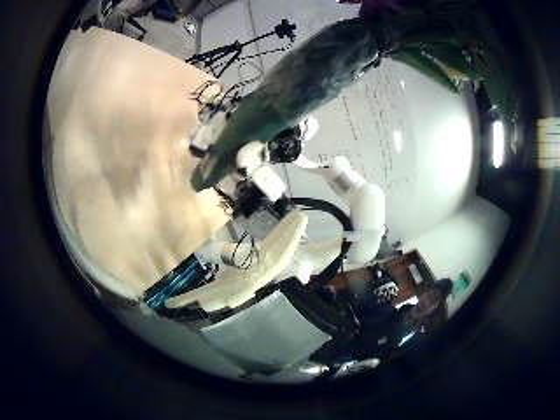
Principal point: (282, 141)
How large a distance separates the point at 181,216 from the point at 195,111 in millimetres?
428

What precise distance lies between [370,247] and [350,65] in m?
0.355

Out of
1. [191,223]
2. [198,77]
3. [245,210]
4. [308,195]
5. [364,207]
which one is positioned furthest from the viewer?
[308,195]

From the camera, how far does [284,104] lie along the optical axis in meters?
0.077

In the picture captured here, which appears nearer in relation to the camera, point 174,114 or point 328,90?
point 328,90

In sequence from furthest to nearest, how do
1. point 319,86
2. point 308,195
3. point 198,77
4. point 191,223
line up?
point 308,195 → point 198,77 → point 191,223 → point 319,86

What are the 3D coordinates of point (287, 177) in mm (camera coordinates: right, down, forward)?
(53, 323, 1171)

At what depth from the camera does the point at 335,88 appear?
2.72 inches

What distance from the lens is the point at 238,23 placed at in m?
1.247

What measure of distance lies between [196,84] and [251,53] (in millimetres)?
963

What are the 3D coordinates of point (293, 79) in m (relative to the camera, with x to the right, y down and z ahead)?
(0.006, -0.034, 0.068)

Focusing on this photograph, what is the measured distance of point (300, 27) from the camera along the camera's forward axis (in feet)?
3.508

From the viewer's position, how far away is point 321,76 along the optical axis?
0.063 meters

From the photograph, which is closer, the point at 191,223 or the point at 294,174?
the point at 191,223

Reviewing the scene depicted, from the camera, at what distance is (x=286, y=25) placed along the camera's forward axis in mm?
640

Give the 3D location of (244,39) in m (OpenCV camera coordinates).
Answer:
(-0.433, -1.172, 1.240)

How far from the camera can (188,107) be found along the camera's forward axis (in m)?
0.478

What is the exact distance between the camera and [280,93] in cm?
7.5

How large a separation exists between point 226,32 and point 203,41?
0.391 metres

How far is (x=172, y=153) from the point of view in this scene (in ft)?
1.228

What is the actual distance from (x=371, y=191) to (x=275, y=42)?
145.9cm

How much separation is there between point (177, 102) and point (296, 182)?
1.055m
